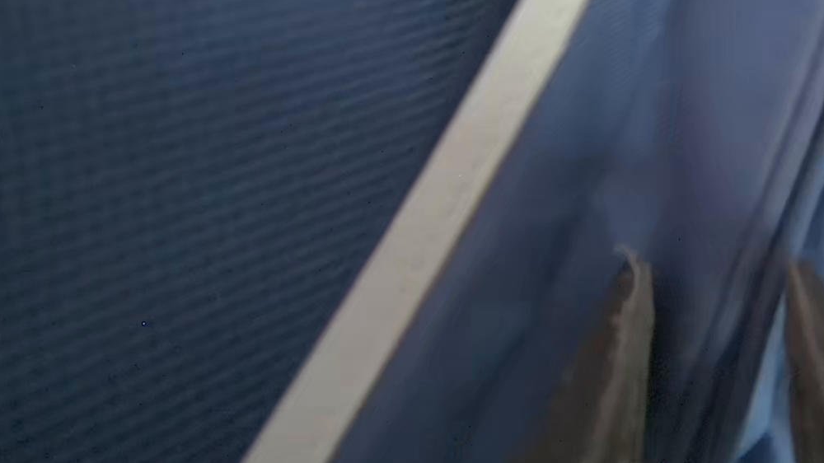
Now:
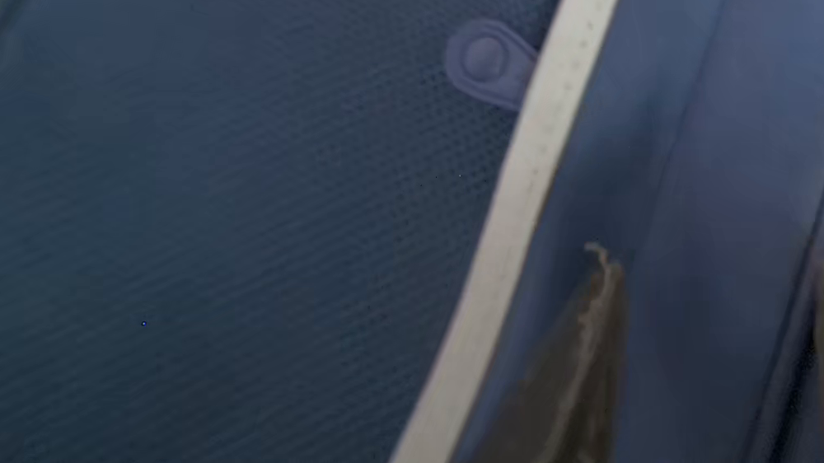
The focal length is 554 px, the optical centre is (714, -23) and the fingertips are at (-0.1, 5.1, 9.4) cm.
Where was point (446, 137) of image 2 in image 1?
out of view
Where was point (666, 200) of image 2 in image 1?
[648, 85]
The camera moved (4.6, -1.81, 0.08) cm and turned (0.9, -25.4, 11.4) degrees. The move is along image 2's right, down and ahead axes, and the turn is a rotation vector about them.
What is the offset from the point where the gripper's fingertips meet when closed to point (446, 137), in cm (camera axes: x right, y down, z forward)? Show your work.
Match in image 1: out of view, so can't triangulate
Depth ≈ 10.5 cm
Right of the camera ≈ -5.1 cm
Down from the camera ≈ 2.8 cm
Offset = (right, down, depth) - fingertips = (-5.1, 2.8, 10.5) - (-0.1, 5.1, 9.4) = (-5.0, -2.3, 1.1) cm
Is that point where the fingertips would close? no
